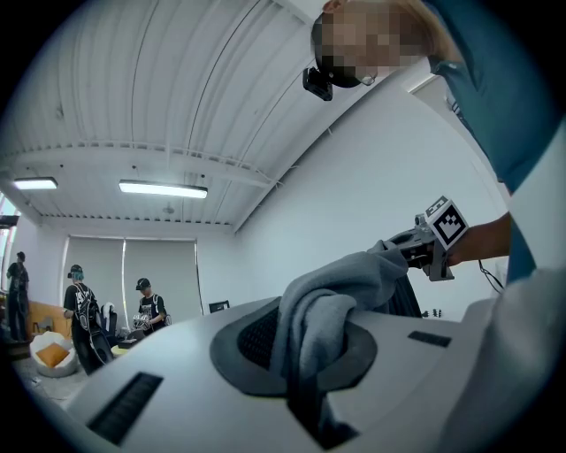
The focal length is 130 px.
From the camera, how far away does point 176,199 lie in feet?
6.431

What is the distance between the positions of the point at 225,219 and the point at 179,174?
166.5 cm

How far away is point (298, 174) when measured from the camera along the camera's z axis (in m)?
1.806

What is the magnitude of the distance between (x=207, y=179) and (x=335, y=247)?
6.624 feet

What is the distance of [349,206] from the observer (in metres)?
1.268

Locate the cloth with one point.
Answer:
(323, 310)

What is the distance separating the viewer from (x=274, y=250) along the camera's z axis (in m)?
2.208

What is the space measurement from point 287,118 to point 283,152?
49.7 cm

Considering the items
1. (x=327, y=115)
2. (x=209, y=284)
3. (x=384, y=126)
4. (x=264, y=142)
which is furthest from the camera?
(x=209, y=284)

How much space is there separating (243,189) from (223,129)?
1.138 m

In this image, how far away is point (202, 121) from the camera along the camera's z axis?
1.052 meters

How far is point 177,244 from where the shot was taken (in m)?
2.570

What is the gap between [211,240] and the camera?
9.791 ft

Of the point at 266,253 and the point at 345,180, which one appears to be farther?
the point at 266,253

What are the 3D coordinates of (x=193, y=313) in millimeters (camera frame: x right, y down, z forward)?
(-1924, 1788, 2207)

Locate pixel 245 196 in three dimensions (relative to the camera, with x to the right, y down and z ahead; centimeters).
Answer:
(-75.8, -61.3, 247.7)

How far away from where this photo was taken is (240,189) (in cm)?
226.4
